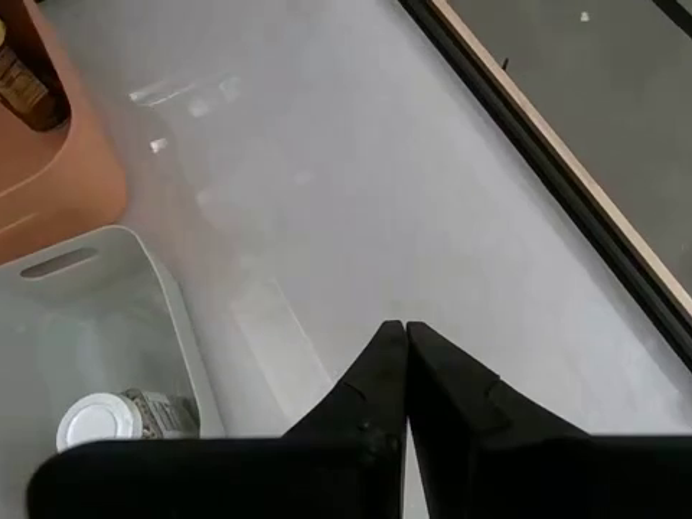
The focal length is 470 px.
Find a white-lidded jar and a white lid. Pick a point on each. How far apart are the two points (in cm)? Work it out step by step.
White-lidded jar: pixel (133, 415), depth ≈ 27.6 cm
White lid: pixel (101, 417), depth ≈ 27.1 cm
Difference in the image plane ≈ 1.6 cm
Depth difference = 27.6 - 27.1 = 0.5 cm
Straight-line distance = √(difference in the image plane² + depth difference²) = √(1.6² + 0.5²) = 1.7 cm
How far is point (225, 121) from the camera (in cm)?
47.3
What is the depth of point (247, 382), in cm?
38.6
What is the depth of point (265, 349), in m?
0.40
